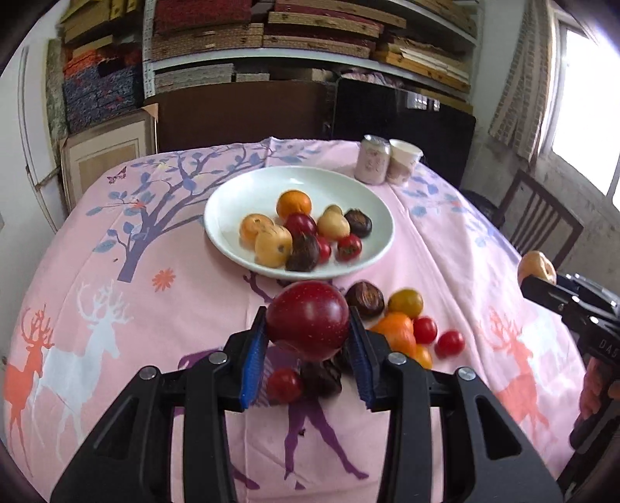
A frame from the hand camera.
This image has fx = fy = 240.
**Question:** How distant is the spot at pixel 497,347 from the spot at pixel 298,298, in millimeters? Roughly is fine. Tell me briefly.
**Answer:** About 277 millimetres.

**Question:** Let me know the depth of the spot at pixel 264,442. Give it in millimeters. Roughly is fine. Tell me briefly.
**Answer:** 141 millimetres.

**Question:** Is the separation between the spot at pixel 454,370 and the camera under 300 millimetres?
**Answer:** yes

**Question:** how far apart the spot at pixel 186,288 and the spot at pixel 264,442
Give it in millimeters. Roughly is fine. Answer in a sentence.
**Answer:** It's about 175 millimetres.

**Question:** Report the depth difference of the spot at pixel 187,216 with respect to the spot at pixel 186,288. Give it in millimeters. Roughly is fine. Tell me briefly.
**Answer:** Roughly 87 millimetres farther from the camera.

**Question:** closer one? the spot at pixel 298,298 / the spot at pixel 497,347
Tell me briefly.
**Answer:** The spot at pixel 298,298.

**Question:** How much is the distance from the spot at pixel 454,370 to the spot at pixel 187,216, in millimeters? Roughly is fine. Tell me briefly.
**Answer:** Estimated: 398 millimetres.

